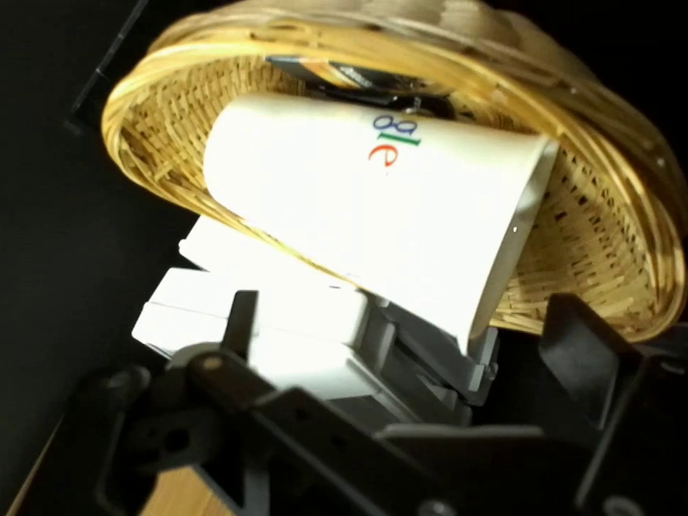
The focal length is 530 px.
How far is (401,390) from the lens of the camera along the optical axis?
13.49 inches

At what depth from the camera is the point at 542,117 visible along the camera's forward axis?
0.149m

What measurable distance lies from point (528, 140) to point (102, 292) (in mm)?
445

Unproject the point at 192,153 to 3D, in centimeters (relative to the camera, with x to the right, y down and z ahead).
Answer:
(-7.5, -5.1, 25.4)

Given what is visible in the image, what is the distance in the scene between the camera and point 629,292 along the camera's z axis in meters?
0.196

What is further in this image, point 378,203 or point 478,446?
point 378,203

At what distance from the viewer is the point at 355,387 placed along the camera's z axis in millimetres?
319

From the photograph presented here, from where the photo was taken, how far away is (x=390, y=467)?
7.7 centimetres

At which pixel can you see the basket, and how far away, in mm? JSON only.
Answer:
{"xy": [593, 250], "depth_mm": 215}

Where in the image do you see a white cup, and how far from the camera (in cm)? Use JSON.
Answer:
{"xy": [342, 180], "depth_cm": 20.0}

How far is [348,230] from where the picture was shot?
0.200 meters

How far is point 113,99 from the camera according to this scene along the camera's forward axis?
20.8 centimetres

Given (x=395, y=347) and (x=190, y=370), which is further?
(x=395, y=347)

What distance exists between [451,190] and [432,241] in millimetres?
18

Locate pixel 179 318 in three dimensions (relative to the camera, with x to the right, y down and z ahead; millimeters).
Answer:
(-116, 43, 362)

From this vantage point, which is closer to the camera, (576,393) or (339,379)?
(576,393)

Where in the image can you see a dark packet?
[359, 75]

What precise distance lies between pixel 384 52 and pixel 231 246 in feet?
0.814

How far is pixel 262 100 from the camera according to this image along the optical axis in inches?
9.03

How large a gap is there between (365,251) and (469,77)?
0.073 metres
